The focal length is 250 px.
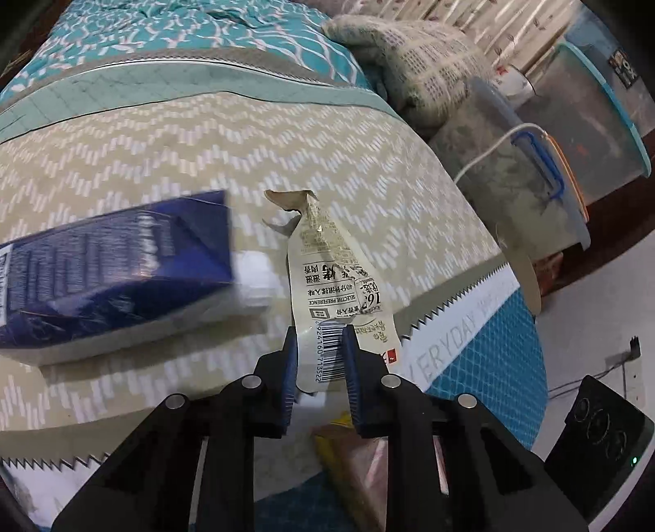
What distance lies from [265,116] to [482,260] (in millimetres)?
310

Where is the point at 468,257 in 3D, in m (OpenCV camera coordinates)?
(0.174, -0.021, 0.261)

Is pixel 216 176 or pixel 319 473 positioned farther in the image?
pixel 216 176

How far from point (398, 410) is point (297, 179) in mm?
177

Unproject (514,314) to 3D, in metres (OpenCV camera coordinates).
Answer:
(0.265, 0.054, 0.268)

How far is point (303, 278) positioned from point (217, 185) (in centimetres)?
8.7

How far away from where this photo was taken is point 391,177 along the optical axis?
0.834 ft

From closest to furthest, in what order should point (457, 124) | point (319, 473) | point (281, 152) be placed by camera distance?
1. point (319, 473)
2. point (281, 152)
3. point (457, 124)

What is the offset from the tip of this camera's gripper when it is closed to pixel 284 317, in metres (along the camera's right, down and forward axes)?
(-0.020, -0.012, 0.003)

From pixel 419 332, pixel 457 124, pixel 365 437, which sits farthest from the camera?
pixel 457 124

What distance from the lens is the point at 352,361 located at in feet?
0.310

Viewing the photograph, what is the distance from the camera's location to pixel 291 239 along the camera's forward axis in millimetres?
150

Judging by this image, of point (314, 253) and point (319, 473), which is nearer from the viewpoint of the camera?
point (319, 473)

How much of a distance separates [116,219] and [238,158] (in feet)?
0.430

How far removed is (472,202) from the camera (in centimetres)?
49.8

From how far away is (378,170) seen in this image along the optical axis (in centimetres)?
25.2

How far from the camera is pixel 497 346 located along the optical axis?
0.217m

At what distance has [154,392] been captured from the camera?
0.281 feet

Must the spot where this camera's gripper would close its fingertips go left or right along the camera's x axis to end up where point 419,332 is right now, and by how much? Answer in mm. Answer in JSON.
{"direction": "right", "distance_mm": 72}

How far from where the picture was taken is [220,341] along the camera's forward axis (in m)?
0.112

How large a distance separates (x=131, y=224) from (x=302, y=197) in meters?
0.103

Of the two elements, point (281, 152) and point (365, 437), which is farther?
point (281, 152)

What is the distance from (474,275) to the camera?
0.250 meters

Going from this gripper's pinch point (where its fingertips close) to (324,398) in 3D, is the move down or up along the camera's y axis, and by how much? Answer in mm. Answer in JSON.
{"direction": "down", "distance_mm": 30}

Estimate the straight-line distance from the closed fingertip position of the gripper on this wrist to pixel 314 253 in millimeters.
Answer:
50

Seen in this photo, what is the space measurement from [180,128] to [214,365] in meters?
0.188

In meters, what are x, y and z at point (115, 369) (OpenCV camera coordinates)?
(-0.095, 0.043, 0.080)
